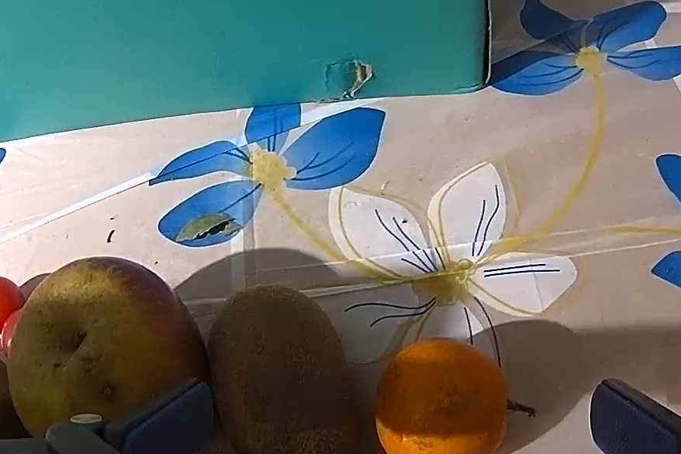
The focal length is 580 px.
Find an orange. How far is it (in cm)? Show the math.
Position in the image: (443, 408)
Opposite edges: (375, 409), (508, 409)
Span in pixels = 508 - 375 = 133 px
Real span ≈ 3.9 cm
Distance = focal length * real span / span in pixels = 580 * 3.9 / 133 = 17.0 cm
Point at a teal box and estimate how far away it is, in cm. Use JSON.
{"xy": [205, 33], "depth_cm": 20.9}
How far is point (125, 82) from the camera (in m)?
0.236
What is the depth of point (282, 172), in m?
0.239
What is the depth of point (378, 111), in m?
0.247
